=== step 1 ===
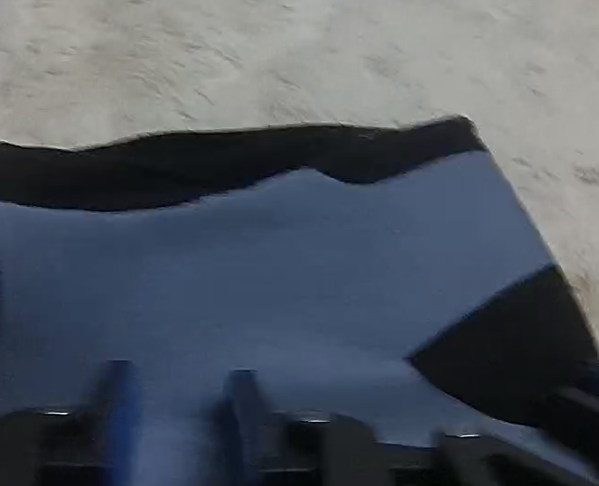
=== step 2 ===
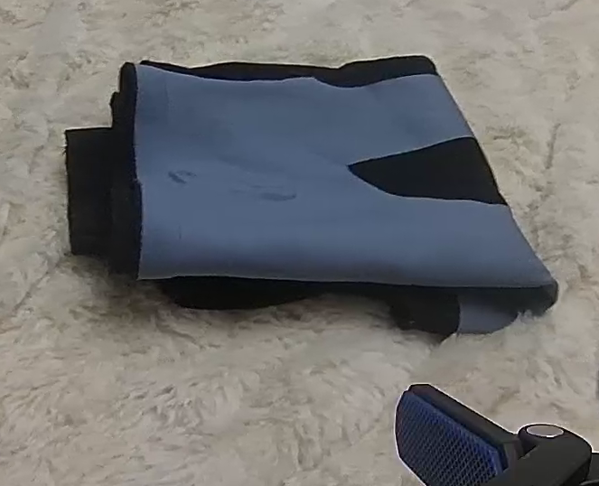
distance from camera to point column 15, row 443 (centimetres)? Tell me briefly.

24.7 cm, roughly.

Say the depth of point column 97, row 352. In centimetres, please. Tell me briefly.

Estimated at 28.9 cm.

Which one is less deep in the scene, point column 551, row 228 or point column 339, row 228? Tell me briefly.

The nearer one is point column 339, row 228.

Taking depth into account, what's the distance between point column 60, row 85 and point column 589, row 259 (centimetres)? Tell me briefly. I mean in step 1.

roughly 24.0 cm

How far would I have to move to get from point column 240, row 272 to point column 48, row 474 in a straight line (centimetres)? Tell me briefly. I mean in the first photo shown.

Looks like 10.4 cm.

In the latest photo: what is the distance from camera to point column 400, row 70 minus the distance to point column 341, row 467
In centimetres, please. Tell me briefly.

Around 16.6 cm, I think.

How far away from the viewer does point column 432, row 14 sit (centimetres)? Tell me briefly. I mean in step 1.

41.9 cm, roughly.

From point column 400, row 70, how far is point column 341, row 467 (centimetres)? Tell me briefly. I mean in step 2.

Straight line: 26.9 cm.

